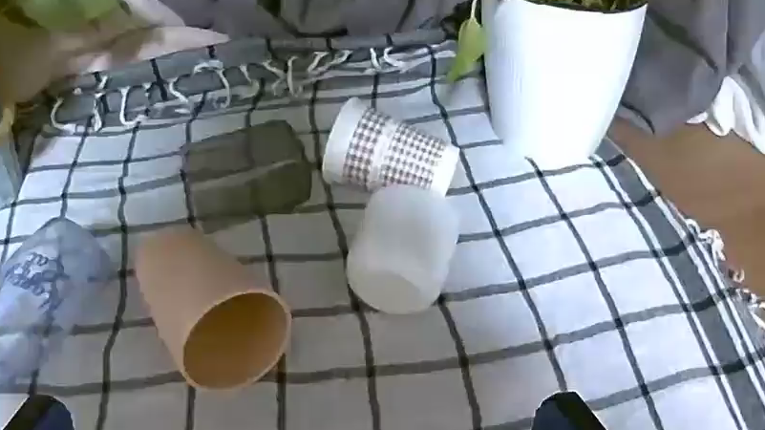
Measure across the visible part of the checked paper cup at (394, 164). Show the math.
Physical size ~ 9.8 cm
Opposite edges: (329, 133), (447, 190)
Apparent size = sqrt((447 - 329)**2 + (190 - 133)**2) = 131 px
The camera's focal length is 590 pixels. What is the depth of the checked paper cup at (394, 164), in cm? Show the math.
Depth = focal length * physical size / apparent size = 590 * 9.8 / 131 = 44.1 cm
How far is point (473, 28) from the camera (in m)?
0.411
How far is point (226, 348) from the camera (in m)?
0.373
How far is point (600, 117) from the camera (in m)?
0.445
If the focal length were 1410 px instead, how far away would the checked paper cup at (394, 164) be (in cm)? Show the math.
Depth = focal length * physical size / apparent size = 1410 * 9.8 / 131 = 105.5 cm
